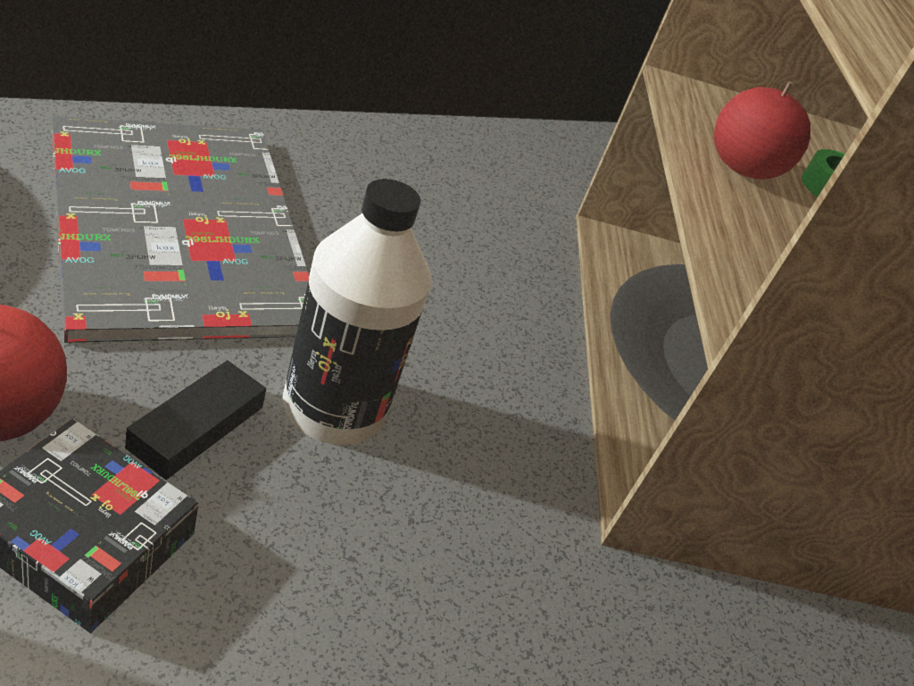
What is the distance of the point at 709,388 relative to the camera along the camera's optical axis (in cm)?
49.5

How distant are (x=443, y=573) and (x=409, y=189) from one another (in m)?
0.219

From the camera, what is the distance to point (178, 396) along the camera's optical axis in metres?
0.558

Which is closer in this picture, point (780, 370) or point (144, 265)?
point (780, 370)

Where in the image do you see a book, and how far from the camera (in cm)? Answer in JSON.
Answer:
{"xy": [172, 233], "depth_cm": 67.3}

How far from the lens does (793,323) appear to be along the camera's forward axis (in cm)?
46.3

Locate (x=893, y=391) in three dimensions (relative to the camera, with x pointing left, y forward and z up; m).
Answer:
(-0.228, 0.490, -0.025)

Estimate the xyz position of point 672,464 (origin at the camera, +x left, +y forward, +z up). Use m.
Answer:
(-0.123, 0.536, -0.070)

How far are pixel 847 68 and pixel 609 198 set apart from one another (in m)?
0.421

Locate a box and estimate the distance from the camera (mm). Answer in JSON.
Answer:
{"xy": [87, 522], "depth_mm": 468}

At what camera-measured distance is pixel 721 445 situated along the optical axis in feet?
1.716

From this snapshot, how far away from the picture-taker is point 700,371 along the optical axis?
0.731 metres

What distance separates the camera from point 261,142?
790 mm

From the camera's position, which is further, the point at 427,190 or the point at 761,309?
the point at 427,190

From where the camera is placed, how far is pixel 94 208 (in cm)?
67.0

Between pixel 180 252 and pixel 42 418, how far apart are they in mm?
187

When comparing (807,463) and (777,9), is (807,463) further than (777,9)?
No

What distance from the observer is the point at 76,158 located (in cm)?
70.5

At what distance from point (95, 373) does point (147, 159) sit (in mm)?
223
